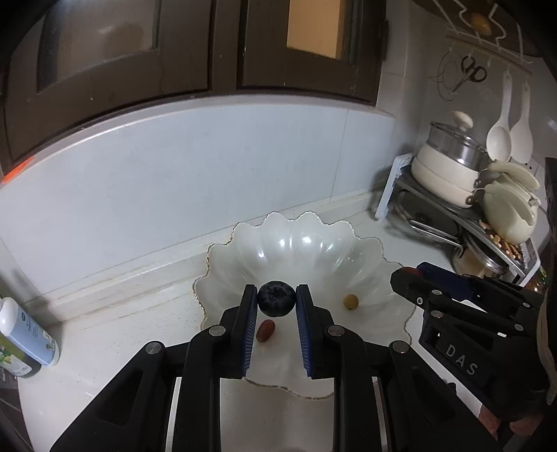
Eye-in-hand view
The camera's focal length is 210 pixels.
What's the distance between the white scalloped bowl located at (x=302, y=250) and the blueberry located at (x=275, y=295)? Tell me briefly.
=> Estimated: 25.8 cm.
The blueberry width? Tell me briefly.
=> Somewhere near 2.0 cm.
